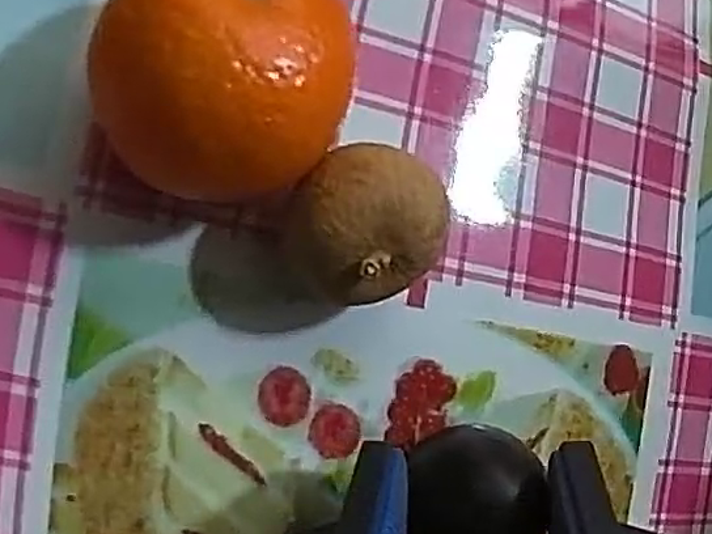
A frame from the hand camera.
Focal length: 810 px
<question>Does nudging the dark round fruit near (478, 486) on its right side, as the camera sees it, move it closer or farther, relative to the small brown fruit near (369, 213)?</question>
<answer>Closer.</answer>
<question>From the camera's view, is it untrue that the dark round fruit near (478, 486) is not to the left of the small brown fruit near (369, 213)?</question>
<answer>No.</answer>
